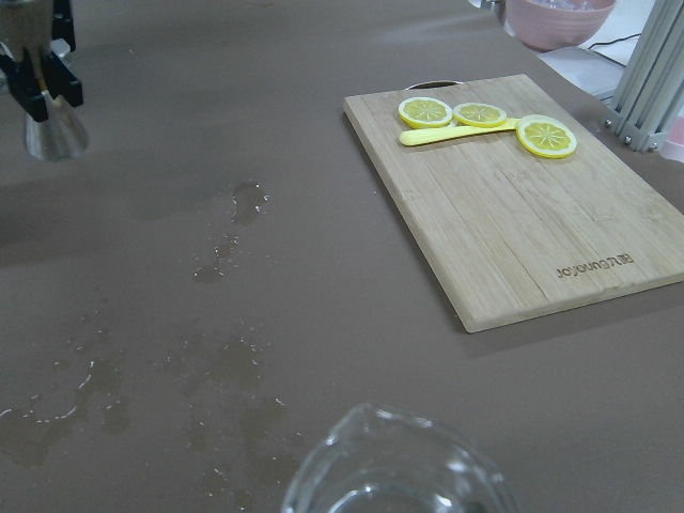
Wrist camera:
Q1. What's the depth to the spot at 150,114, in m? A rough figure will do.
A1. I'd say 0.57 m.

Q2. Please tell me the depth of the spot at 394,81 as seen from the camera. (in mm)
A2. About 635 mm.

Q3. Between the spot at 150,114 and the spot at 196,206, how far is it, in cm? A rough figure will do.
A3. Roughly 18 cm.

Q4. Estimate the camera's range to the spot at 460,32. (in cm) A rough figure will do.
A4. It's roughly 74 cm from the lens.

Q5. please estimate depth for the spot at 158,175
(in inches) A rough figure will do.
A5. Looks like 19 in.

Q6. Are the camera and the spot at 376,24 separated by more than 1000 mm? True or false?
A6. False

